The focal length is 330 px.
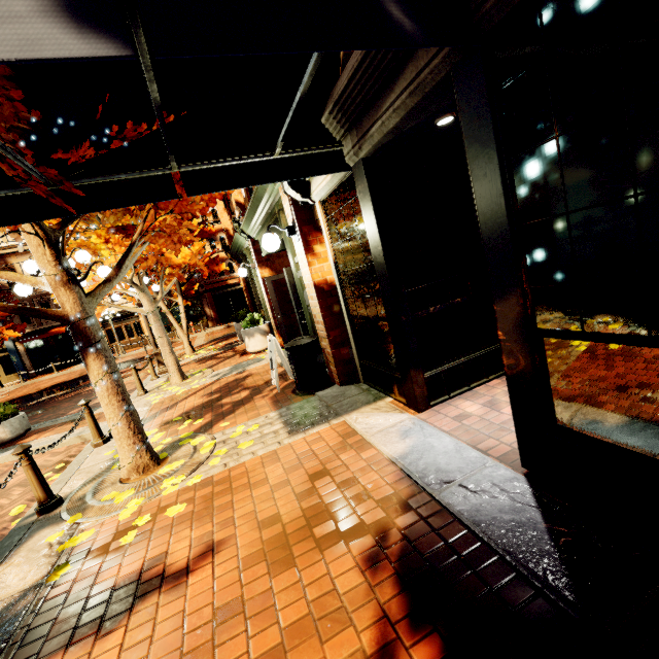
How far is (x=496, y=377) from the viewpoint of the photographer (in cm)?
440

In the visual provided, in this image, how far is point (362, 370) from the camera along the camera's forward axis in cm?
543

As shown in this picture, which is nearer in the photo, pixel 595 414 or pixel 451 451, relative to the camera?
pixel 595 414

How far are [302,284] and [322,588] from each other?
17.2ft

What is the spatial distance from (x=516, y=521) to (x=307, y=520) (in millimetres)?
1572

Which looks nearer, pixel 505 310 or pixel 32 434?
pixel 505 310

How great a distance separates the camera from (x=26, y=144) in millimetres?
2758

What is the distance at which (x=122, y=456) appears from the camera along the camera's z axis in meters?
4.27

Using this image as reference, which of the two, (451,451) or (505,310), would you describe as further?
(451,451)

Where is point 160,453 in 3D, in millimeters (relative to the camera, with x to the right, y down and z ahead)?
(-2476, 1814, 4816)

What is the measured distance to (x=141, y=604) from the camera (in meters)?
2.36

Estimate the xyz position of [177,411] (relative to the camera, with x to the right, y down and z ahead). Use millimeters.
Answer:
(-3137, 1691, 6805)

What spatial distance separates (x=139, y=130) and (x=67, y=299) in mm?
2179

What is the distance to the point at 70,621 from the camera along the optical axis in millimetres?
2373

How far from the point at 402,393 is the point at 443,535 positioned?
87.6 inches

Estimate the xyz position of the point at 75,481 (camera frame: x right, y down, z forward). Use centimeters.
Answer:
(-359, 215, 466)

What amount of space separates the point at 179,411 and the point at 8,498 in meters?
2.67

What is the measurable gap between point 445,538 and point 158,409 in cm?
689

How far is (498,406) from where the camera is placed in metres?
3.75

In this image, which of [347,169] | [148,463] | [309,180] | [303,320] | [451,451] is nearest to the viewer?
[451,451]

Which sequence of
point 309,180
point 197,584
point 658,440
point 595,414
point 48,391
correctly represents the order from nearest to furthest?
point 658,440 < point 595,414 < point 197,584 < point 309,180 < point 48,391

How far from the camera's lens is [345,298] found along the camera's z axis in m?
5.22

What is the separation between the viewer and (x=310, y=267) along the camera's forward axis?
5324 millimetres
